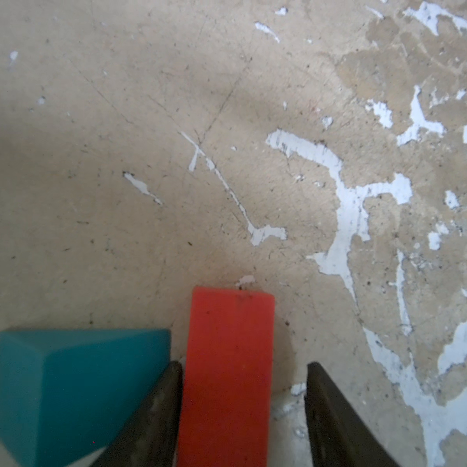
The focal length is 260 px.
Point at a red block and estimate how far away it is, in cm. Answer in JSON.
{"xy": [228, 372], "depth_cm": 8.6}
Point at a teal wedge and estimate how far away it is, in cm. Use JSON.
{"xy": [75, 388], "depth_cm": 7.4}
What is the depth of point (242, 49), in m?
0.12
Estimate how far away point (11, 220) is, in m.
0.10
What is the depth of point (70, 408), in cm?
7.3
